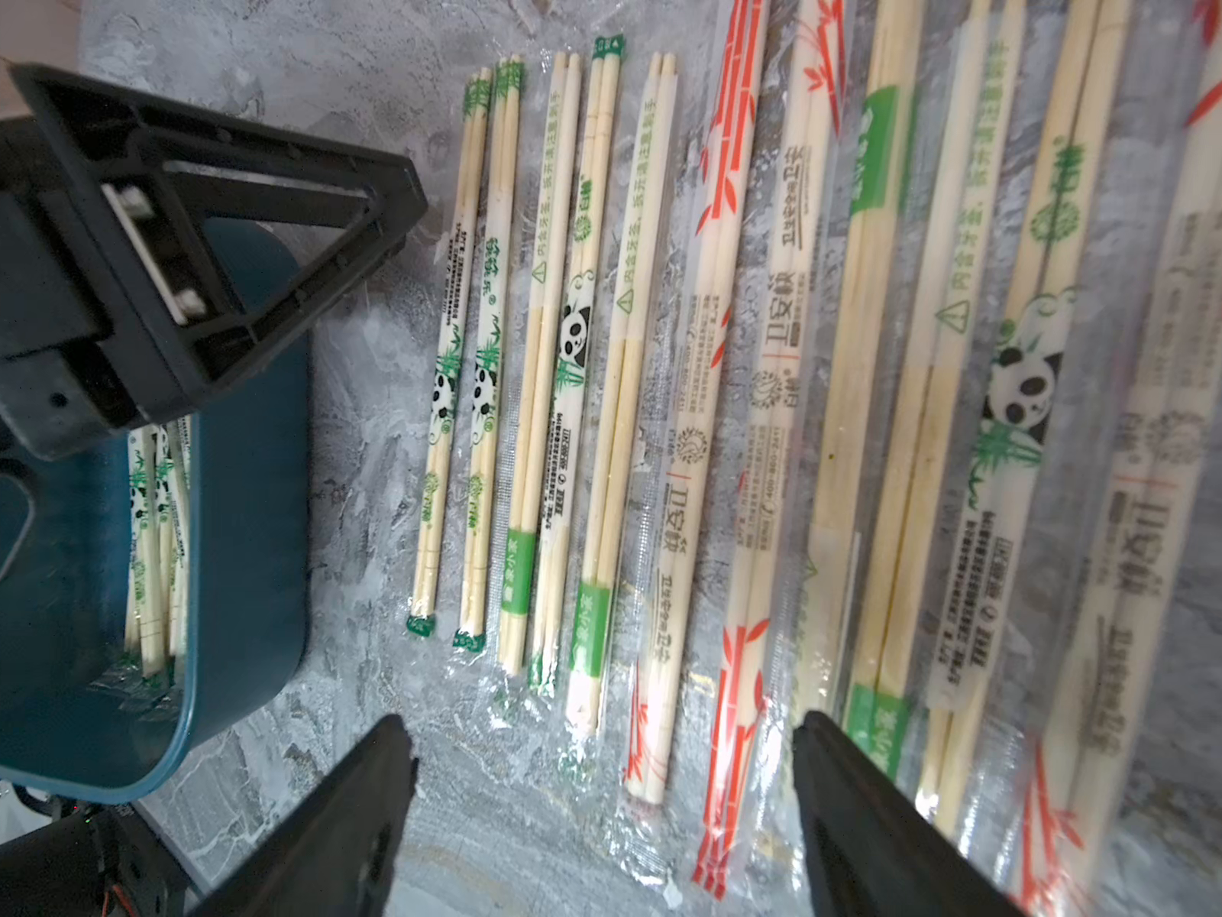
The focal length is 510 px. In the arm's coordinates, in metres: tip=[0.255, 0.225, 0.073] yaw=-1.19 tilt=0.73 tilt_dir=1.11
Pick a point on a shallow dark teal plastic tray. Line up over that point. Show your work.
Shallow dark teal plastic tray: pixel (43, 730)
Spot straight below the gripper: (716, 655)
Offset right in the image ≈ -0.301 m
Offset up in the image ≈ -0.065 m
Image right, in the arm's axes = (cos(yaw), sin(yaw)) = (cos(-1.19), sin(-1.19)) = (0.372, -0.928)
Image up, in the arm's axes = (-sin(yaw), cos(yaw)) = (0.928, 0.372)
Move = offset right × image right + offset up × image up = -0.301 × (0.372, -0.928) + (-0.065) × (0.928, 0.372) = (-0.172, 0.255) m
New position = tip + move = (0.255, 0.225) + (-0.172, 0.255) = (0.083, 0.480) m
Distance to move = √((-0.172)² + 0.255²) = 0.308 m
Already lined up (within 0.02 m)? 0.308 ≥ 0.02, so no
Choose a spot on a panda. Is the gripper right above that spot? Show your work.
Panda: pixel (1020, 390)
Spot straight below the gripper: (716, 655)
Offset right in the image ≈ 0.070 m
Offset up in the image ≈ 0.064 m
Image right, in the arm's axes = (cos(yaw), sin(yaw)) = (cos(-1.19), sin(-1.19)) = (0.372, -0.928)
Image up, in the arm's axes = (-sin(yaw), cos(yaw)) = (0.928, 0.372)
Move = offset right × image right + offset up × image up = 0.070 × (0.372, -0.928) + 0.064 × (0.928, 0.372) = (0.085, -0.041) m
New position = tip + move = (0.255, 0.225) + (0.085, -0.041) = (0.340, 0.184) m
Distance to move = √(0.085² + (-0.041)²) = 0.094 m
Lined up (within 0.02 m)? 0.094 ≥ 0.02, so no
